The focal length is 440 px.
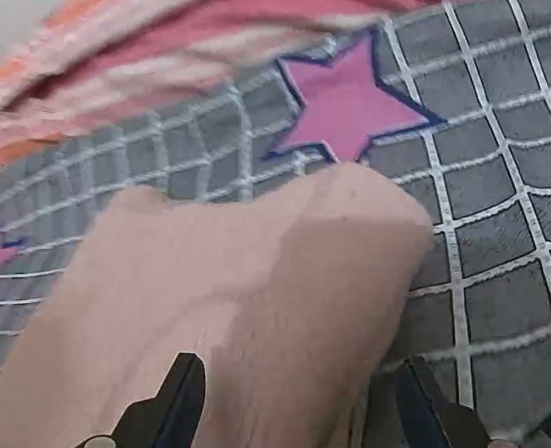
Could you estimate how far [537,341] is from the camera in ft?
0.455

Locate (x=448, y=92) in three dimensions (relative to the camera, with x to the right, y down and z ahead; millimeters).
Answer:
(108, -85, 253)

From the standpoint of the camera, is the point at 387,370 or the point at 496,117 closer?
the point at 387,370

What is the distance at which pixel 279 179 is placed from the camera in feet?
0.958

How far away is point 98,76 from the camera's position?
393 mm

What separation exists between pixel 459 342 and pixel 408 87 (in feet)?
0.565

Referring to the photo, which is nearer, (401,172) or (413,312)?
(413,312)

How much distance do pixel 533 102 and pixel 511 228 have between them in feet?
0.327

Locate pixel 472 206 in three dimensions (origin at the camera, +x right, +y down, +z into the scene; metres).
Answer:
(0.101, -0.010, 0.208)

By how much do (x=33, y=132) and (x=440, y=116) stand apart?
1.438ft

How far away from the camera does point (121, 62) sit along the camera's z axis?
1.237 feet

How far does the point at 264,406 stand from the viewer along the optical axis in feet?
0.388

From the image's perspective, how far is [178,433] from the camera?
0.090 meters

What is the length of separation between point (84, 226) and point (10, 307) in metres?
0.108

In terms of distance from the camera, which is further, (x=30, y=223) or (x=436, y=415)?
(x=30, y=223)

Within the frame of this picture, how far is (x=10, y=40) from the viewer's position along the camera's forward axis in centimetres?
75.3

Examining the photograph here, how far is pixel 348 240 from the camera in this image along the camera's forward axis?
0.529 feet

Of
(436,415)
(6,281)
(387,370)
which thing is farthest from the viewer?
(6,281)

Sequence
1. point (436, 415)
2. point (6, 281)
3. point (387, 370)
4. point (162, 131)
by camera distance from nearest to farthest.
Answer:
point (436, 415) < point (387, 370) < point (162, 131) < point (6, 281)

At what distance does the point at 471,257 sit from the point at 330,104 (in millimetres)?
153

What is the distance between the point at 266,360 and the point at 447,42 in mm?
226

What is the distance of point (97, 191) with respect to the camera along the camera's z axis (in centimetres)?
39.0

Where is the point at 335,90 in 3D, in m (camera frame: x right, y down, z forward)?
(0.040, -0.092, 0.288)
